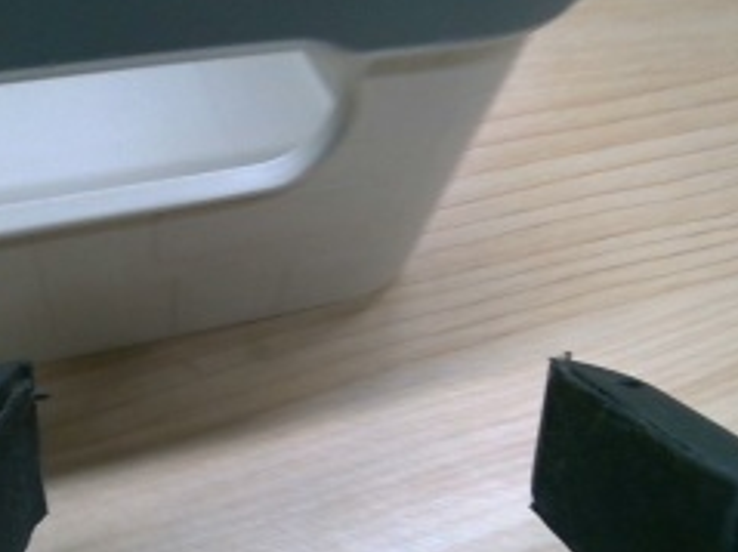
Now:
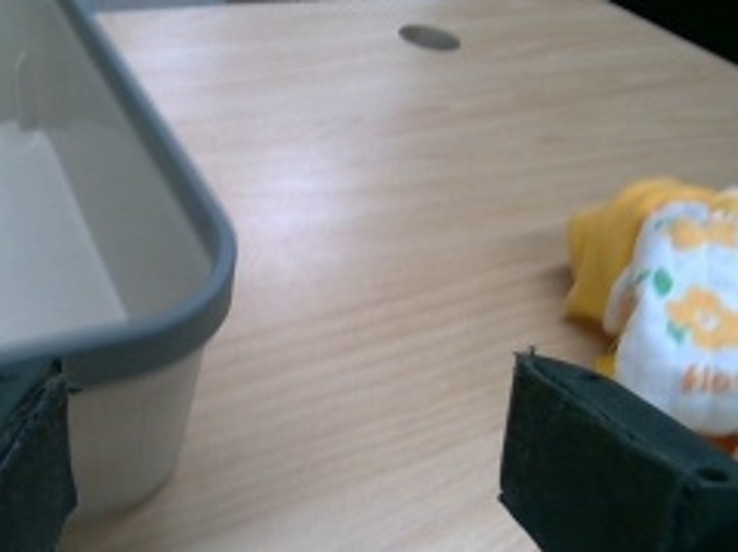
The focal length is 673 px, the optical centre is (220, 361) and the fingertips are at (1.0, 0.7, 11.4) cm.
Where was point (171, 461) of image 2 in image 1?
[402, 255]
